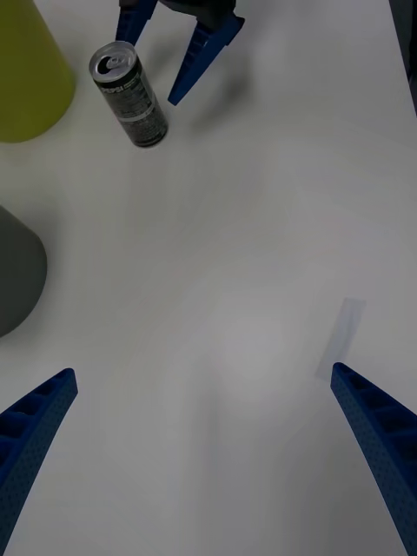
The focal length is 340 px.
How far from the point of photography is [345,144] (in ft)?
1.252

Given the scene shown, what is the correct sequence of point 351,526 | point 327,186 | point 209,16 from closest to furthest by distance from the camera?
1. point 351,526
2. point 209,16
3. point 327,186

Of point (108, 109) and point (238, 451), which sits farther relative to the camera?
point (108, 109)

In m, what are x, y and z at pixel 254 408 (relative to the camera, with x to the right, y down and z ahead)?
(0.043, 0.119, 0.315)

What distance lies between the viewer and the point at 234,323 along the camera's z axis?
1.130 ft

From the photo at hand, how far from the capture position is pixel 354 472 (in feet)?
0.917

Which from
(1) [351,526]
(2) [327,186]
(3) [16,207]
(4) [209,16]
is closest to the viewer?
(1) [351,526]

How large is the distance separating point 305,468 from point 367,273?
0.188 metres

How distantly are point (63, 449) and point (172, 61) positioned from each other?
1.639 ft

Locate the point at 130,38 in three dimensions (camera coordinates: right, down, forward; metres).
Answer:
(-0.088, -0.278, 0.390)

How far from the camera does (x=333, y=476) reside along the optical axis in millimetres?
282

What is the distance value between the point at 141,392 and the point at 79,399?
0.068 meters

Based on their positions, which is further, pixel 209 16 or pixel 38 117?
pixel 38 117

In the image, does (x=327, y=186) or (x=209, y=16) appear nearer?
(x=209, y=16)

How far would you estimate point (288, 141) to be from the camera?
1.299 ft

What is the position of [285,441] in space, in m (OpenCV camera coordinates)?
(0.069, 0.143, 0.299)

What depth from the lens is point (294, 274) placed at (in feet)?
1.139

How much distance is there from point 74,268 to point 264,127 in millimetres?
283

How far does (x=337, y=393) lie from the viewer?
0.154 meters

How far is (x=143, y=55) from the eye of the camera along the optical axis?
0.488 meters

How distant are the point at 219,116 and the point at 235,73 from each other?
70 mm

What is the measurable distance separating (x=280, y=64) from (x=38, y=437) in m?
0.480

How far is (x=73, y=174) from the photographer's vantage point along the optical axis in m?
0.449
